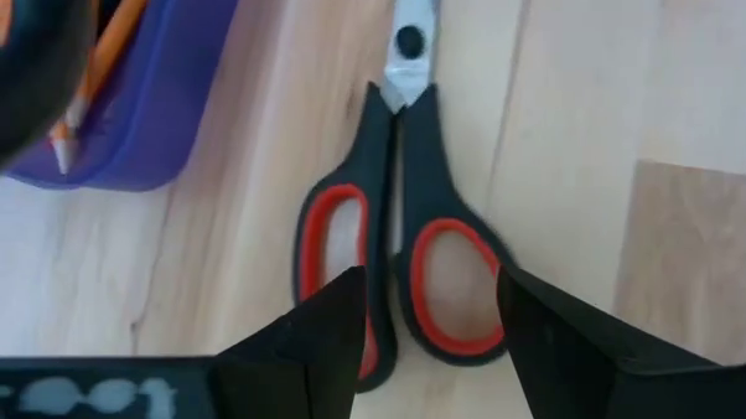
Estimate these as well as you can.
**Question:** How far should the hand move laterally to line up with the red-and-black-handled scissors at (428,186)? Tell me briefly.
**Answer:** 1 millimetre to the left or so.

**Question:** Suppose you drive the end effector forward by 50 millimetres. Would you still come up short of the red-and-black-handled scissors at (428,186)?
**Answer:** no

